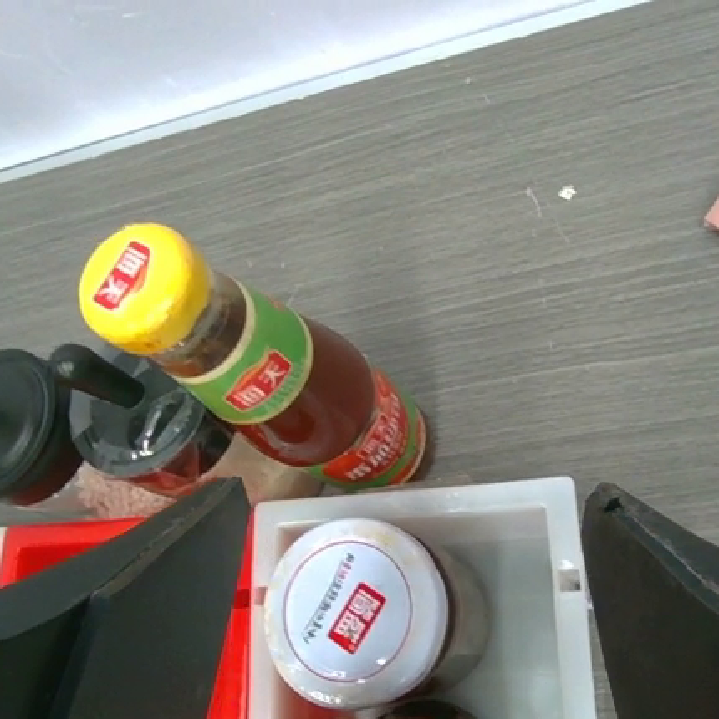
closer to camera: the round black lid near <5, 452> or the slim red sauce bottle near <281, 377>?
the slim red sauce bottle

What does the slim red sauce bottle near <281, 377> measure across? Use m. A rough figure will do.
0.04 meters

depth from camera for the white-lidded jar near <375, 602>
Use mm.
232 millimeters

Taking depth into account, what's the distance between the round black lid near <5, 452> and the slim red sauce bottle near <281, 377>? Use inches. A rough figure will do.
5 inches

